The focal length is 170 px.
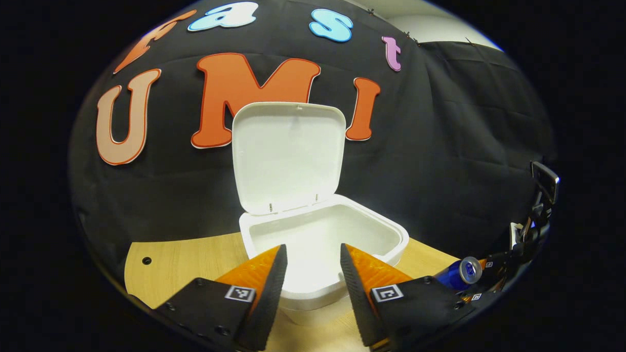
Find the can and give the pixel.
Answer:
[461, 271]

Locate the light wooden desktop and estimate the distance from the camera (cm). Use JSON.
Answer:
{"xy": [189, 258], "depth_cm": 37.4}

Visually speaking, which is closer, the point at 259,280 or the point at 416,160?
the point at 259,280

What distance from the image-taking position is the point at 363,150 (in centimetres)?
64.5

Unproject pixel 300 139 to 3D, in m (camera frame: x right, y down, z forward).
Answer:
(-0.019, -0.065, 0.254)

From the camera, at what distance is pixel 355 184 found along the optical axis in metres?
0.69

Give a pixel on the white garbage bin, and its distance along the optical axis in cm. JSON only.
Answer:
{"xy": [394, 242], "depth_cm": 21.2}

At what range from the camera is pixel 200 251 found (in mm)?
421

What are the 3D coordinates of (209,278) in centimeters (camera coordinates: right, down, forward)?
(-30.9, 34.6, 32.3)

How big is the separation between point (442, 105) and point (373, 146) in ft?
1.39

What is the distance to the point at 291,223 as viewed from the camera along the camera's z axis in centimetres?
28.9

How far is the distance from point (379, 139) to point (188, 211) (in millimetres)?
815

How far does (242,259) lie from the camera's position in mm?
432

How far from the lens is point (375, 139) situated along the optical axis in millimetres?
663

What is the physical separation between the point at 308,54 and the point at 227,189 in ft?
1.75

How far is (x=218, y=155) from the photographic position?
387 mm

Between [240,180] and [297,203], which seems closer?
[240,180]

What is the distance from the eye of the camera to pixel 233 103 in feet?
1.11

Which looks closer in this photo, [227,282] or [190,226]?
[227,282]

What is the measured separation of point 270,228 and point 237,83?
0.39 meters
